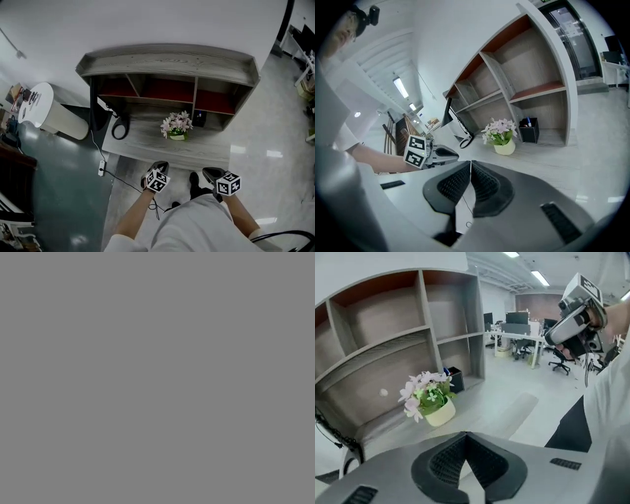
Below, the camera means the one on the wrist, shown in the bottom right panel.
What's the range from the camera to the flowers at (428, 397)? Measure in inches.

10.8 inches

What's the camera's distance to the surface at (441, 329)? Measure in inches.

17.6 inches

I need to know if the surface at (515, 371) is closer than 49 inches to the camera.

No

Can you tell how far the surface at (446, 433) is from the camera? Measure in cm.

31.0 centimetres

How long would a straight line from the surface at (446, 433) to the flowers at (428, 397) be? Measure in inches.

6.1 inches

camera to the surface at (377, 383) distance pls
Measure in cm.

32.8 centimetres

